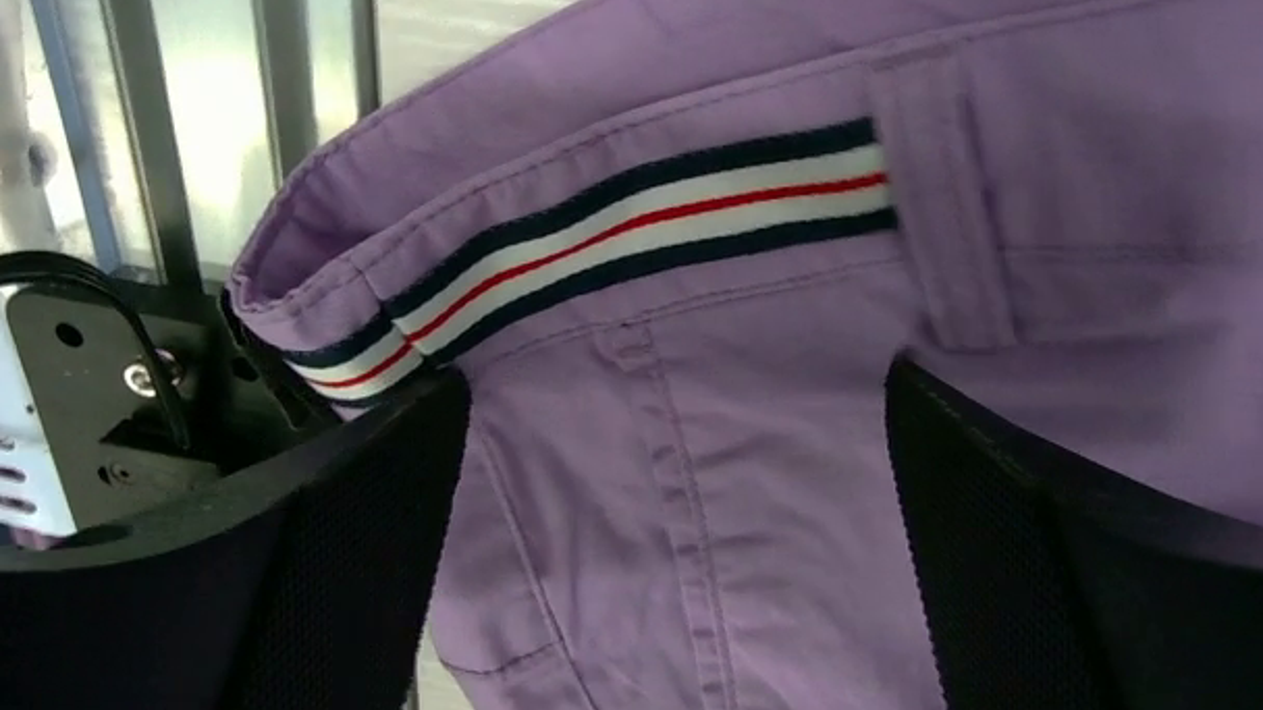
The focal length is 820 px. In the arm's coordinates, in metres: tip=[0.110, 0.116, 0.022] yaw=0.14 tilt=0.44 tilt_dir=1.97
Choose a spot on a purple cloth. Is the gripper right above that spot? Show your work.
Purple cloth: at (790, 466)
Spot straight below the gripper: (676, 343)
Gap right in the picture ≈ 0.024 m
Gap up in the picture ≈ -0.028 m
Picture right, in the arm's axes = (cos(yaw), sin(yaw)) = (cos(0.14), sin(0.14)) = (0.990, 0.140)
Picture up, in the arm's axes = (-sin(yaw), cos(yaw)) = (-0.140, 0.990)
Move = gap right × picture right + gap up × picture up = 0.024 × (0.990, 0.140) + (-0.028) × (-0.140, 0.990) = (0.028, -0.024) m
Target = tip + move = (0.110, 0.116) + (0.028, -0.024) = (0.138, 0.092) m
Length of the move = √(0.028² + (-0.024)²) = 0.037 m
Lined up (within 0.02 m)? 0.037 ≥ 0.02, so no
